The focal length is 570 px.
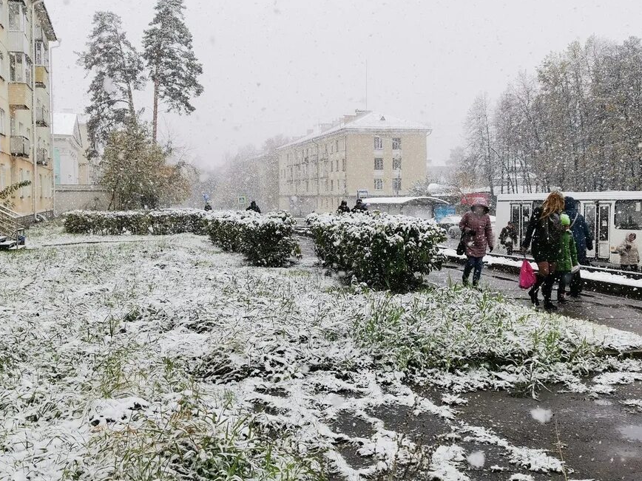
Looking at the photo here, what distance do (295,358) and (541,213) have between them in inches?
211

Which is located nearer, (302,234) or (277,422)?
(277,422)

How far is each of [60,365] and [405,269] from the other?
6.14 m

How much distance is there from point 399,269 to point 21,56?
30054mm

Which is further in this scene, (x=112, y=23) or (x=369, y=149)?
(x=369, y=149)

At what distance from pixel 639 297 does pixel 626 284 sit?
1.68 ft

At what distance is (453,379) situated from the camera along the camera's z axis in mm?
5791

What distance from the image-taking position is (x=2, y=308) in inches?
308

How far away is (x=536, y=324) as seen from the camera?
7.39 m

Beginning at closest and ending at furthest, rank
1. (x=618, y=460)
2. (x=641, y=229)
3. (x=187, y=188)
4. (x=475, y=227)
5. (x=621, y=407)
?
(x=618, y=460), (x=621, y=407), (x=475, y=227), (x=641, y=229), (x=187, y=188)

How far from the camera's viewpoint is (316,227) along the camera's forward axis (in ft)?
44.2

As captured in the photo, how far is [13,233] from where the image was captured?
20262mm

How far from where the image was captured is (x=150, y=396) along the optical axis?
4682mm

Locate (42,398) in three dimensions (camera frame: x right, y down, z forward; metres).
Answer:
(-2.28, 1.29, 4.65)

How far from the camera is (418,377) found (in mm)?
5806

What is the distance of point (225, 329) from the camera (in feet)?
22.5

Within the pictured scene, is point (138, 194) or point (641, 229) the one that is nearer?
point (641, 229)

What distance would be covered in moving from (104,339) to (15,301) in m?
2.98

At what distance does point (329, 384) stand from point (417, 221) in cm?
547

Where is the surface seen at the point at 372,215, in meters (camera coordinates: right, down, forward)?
(1.02, -0.51, 11.55)

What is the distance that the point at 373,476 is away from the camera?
147 inches

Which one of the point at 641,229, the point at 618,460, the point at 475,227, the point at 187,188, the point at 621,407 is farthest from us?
the point at 187,188

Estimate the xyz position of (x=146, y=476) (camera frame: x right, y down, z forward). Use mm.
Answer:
(-1024, 1382, 3380)
